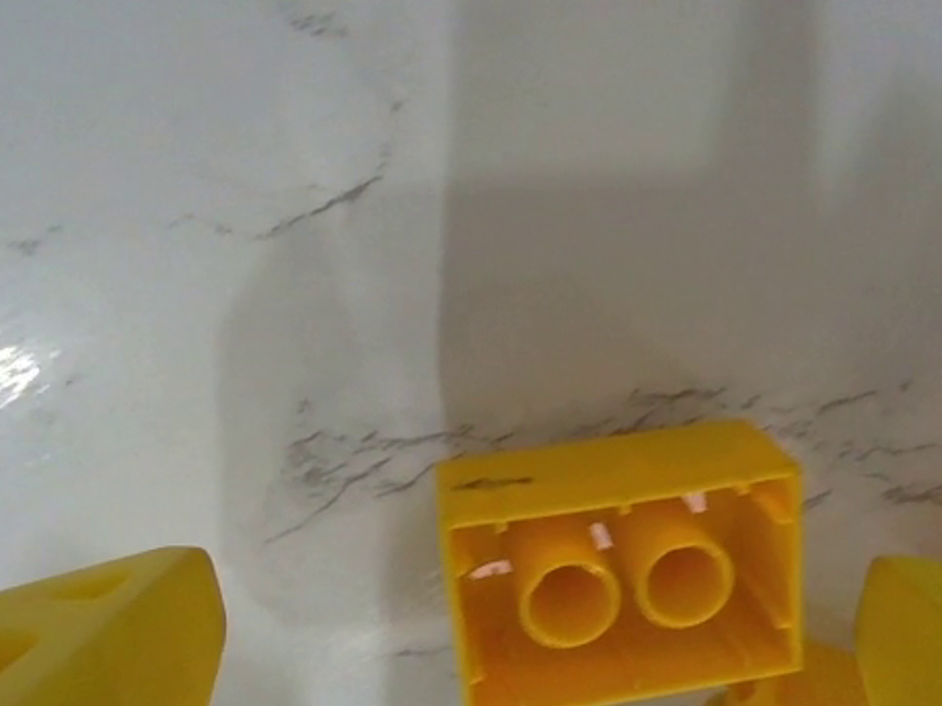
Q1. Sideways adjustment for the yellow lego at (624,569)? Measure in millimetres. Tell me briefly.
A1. Just about 12 mm right.

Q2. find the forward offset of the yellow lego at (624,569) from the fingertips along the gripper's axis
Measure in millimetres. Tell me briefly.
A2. About 13 mm along the axis.

